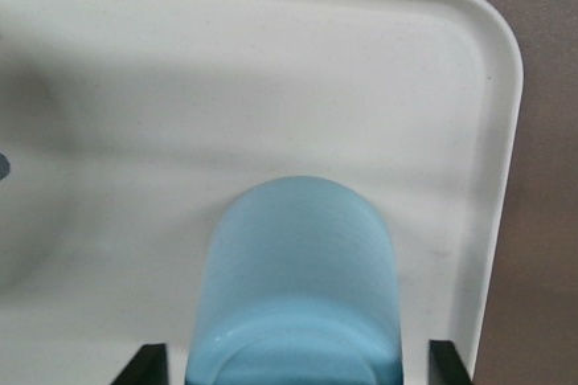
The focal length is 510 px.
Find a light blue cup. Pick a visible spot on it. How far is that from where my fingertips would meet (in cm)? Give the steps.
Where the fingertips would meet: at (299, 358), depth ≈ 16.4 cm
Light blue cup: at (294, 383), depth ≈ 12.5 cm
Ahead = object depth - fingertip depth = 12.5 - 16.4 = -3.9 cm
Right of the fingertips ≈ 0.1 cm
Down from the fingertips ≈ -0.9 cm
Distance = √(ahead² + right² + down²) = √((-3.9)² + 0.1² + (-0.9)²) = 4.0 cm
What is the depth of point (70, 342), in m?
0.208
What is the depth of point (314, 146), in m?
0.195
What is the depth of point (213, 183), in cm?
19.6
